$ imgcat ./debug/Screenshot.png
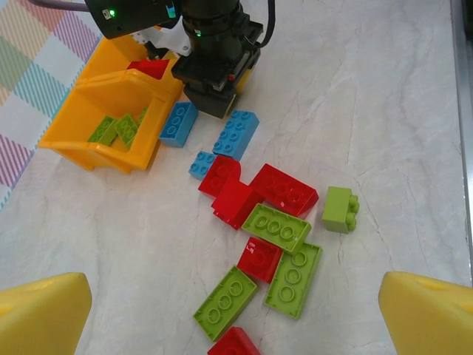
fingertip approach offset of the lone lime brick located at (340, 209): 13.9 centimeters
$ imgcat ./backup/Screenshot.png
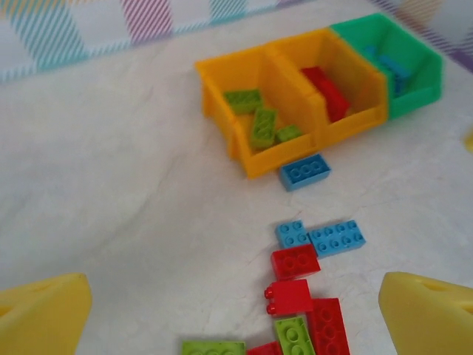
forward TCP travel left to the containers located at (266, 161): 28.0 centimeters
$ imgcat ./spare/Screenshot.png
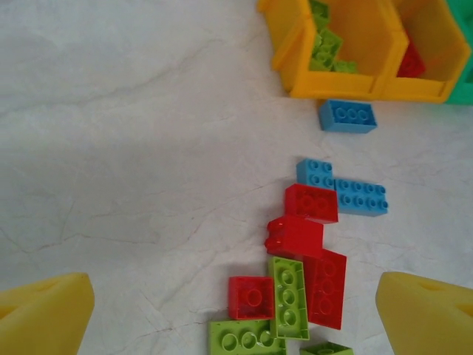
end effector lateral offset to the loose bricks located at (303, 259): Right by 6.4 centimeters
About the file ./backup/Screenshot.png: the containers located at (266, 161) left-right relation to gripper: Right
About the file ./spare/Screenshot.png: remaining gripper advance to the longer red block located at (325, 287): 12.0 centimeters
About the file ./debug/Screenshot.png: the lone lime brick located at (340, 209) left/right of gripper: Right
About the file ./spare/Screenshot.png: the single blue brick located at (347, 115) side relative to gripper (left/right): Right
